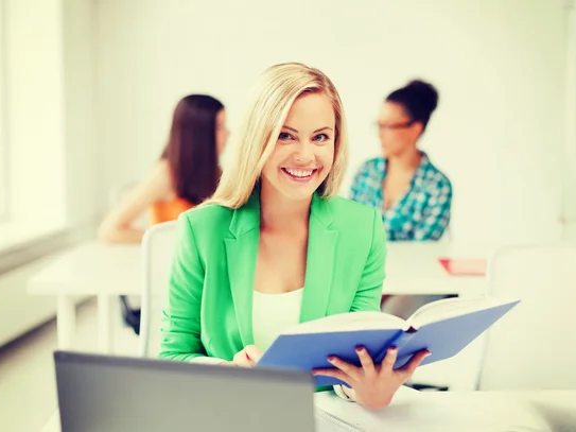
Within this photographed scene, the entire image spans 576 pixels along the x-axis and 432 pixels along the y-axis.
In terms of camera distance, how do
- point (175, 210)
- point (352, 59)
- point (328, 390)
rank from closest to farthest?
point (328, 390) < point (175, 210) < point (352, 59)

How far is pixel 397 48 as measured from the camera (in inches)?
115

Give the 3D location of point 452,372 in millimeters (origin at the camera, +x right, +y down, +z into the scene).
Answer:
(707, 671, 2778)

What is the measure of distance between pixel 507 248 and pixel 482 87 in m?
1.68

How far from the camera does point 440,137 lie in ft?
9.68

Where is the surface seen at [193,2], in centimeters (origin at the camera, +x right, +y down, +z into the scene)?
(-41, -93, 282)

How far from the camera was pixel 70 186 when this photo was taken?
292 cm

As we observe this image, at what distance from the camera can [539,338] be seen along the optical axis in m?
1.41

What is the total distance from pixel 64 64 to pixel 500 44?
6.33 feet

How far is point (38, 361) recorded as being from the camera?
2740mm

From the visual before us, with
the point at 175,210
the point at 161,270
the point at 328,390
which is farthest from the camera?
the point at 175,210

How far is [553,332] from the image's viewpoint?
141cm

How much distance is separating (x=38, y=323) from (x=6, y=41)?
1293mm

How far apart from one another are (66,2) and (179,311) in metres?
2.13

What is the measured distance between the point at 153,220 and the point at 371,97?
45.5 inches

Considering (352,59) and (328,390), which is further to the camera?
(352,59)

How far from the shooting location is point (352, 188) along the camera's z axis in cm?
293

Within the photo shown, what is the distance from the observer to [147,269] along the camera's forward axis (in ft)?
4.79

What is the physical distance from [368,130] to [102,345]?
4.97 ft

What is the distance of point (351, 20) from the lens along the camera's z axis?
287 centimetres

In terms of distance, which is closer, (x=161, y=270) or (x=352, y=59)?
(x=161, y=270)

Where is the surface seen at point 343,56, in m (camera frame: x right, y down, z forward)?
(0.25, -0.72, 2.91)

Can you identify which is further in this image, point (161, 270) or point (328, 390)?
point (161, 270)
